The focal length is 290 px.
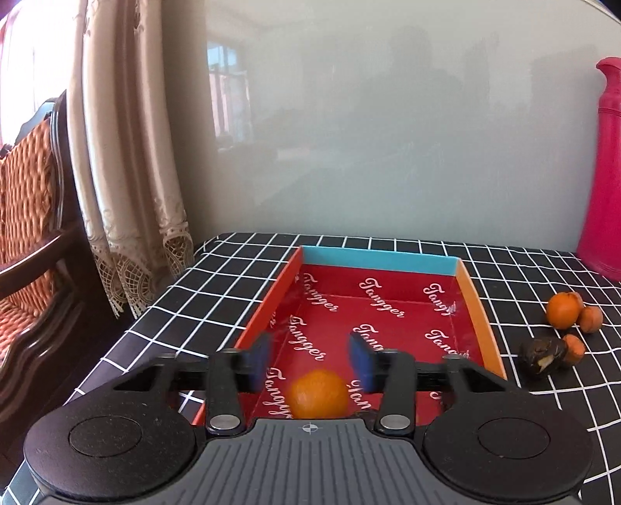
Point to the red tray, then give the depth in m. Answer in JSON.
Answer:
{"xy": [479, 311], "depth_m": 0.196}

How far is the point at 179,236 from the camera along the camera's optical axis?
0.517m

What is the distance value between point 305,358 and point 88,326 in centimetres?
58.1

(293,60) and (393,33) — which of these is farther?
(293,60)

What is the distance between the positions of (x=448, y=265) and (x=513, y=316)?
0.349 feet

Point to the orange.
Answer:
(319, 392)

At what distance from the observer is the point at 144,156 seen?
443 mm

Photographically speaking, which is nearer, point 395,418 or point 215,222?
point 395,418

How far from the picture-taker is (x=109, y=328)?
1.872ft

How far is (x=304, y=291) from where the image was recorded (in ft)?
1.053

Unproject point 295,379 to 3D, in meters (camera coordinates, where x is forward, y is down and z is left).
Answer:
(0.221, 0.090, 0.012)

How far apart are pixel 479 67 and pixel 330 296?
43.2cm

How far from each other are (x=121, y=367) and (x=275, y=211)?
0.382 metres

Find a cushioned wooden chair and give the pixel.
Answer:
(27, 218)

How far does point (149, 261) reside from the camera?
50.5cm

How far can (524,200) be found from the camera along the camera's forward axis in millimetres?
398

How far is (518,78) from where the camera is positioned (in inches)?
12.01

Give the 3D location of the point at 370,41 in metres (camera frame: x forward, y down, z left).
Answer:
(0.349, -0.360, -0.097)

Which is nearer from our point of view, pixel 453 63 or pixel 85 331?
pixel 453 63

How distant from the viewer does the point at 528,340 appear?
0.690 feet
